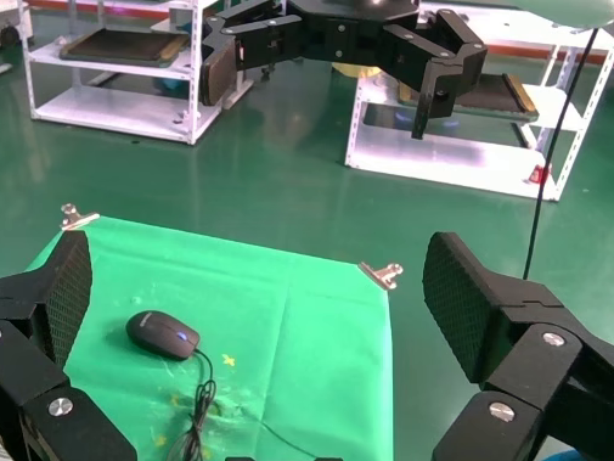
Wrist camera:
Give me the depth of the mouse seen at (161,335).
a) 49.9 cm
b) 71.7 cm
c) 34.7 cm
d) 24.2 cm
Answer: b
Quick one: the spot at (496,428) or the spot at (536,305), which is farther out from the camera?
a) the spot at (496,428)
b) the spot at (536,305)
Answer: b
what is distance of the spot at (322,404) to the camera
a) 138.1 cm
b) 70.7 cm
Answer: b
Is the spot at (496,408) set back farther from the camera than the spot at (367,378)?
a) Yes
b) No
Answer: b
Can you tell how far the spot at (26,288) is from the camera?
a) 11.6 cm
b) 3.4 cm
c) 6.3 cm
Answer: a
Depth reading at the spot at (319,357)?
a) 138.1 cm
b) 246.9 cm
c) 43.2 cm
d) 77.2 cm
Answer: d
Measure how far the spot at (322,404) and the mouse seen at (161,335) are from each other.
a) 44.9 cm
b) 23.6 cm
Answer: b
